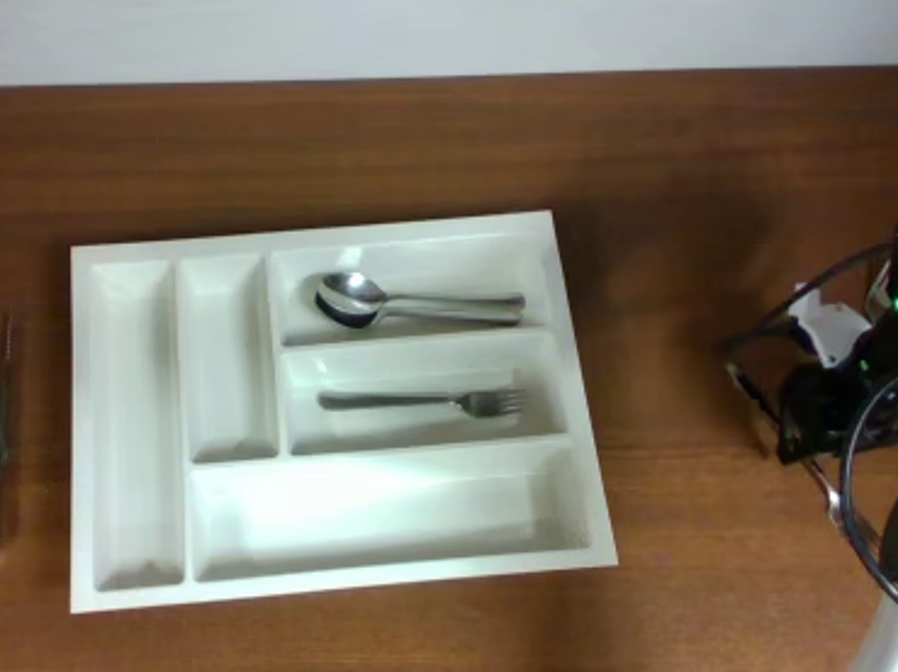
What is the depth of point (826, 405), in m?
0.85
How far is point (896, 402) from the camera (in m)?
0.83
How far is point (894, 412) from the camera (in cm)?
83.9
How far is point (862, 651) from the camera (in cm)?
63.7
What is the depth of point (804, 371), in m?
0.87
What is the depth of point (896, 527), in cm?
60.0
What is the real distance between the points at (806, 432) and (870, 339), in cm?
9.1
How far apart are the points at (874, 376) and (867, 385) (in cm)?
1.2
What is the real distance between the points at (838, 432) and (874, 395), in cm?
3.7
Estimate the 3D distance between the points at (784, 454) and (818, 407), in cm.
8.6
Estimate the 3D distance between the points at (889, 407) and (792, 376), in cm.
7.4
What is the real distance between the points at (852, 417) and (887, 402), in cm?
3.0
